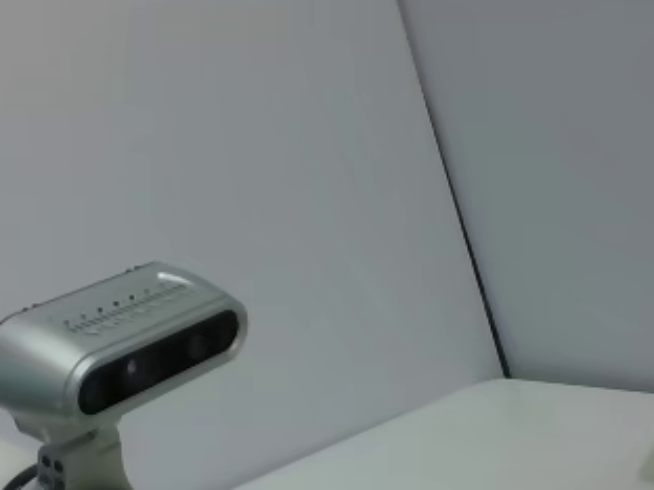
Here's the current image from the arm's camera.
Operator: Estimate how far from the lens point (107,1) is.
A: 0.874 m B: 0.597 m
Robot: A
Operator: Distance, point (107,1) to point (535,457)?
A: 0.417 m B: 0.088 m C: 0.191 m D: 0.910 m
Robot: A
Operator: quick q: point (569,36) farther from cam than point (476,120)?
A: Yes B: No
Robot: B
